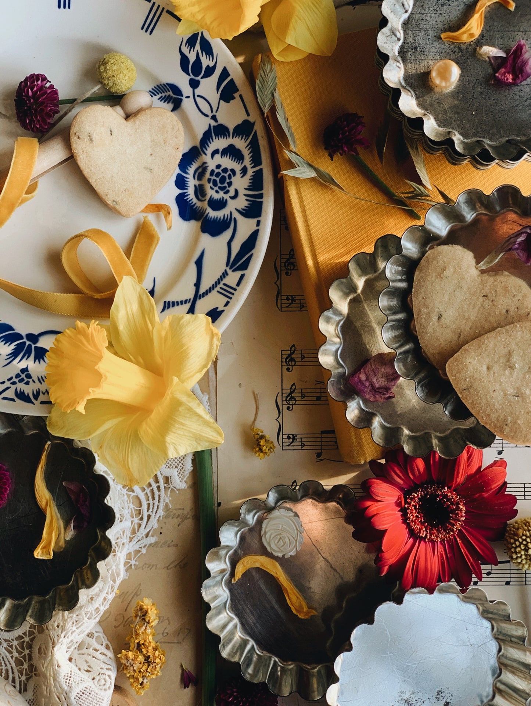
the white resin rose ornament at pixel 282,532 est. width (mm)	22
the second heart cookie at pixel 126,153 width (mm)	54
camera depth of the second heart cookie at pixel 126,153 (mm)	392
depth to the white resin rose ornament at pixel 282,532 (mm)	421
